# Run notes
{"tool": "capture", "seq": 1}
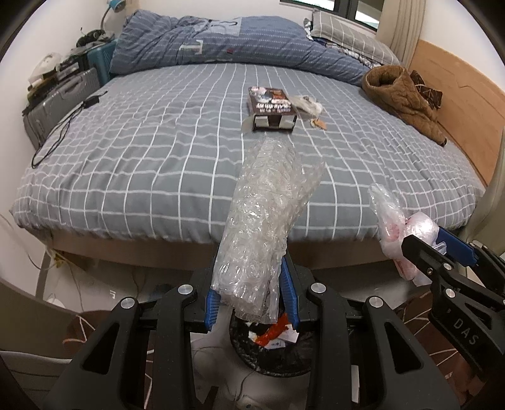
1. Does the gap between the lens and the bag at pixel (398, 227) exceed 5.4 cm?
yes
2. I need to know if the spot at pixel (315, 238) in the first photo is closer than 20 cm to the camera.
no
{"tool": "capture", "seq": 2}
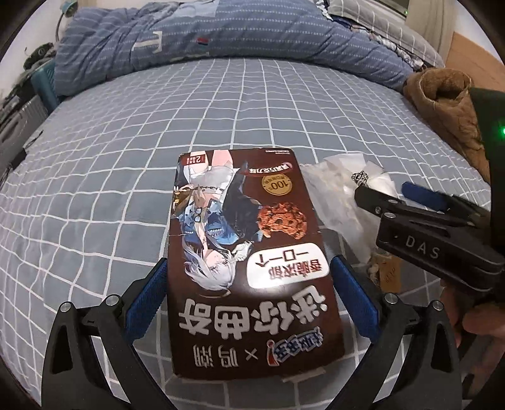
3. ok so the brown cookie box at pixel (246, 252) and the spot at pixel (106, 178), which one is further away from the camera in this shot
the spot at pixel (106, 178)
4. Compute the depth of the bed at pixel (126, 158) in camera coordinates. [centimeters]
16.7 cm
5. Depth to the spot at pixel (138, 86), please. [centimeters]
28.0 cm
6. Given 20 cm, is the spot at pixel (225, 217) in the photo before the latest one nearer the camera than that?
no
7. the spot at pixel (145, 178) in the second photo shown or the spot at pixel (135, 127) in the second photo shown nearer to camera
the spot at pixel (145, 178) in the second photo shown
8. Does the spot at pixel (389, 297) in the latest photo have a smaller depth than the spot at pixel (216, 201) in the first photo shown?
yes
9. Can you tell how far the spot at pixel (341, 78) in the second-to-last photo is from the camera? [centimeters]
81.8 cm
